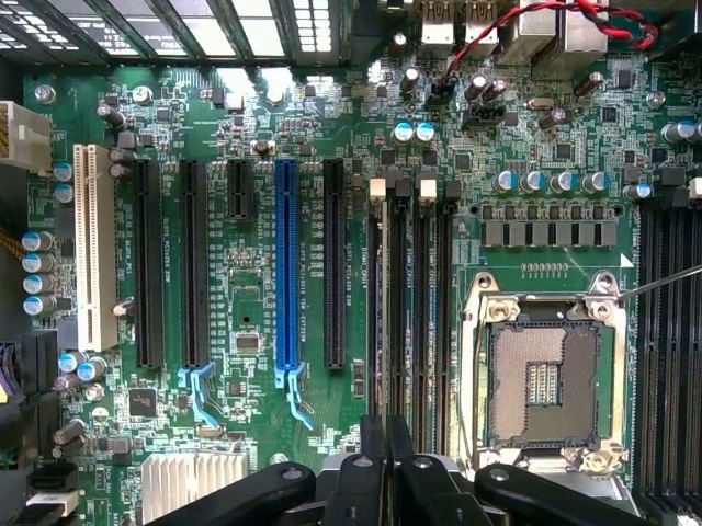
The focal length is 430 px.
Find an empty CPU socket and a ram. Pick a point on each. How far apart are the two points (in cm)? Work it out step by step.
Empty CPU socket: pixel (543, 378), depth: about 19.7 cm
Ram: pixel (387, 328), depth: about 19.4 cm
Offset across the image: about 7.6 cm
Depth offset = 19.7 - 19.4 = 0.3 cm
Straight-line distance = sqrt(offset across the image^2 + depth offset^2) = sqrt(7.6^2 + 0.3^2) = 7.6 cm
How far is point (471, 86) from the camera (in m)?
0.185
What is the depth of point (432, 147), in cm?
19.3
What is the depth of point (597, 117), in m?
0.194
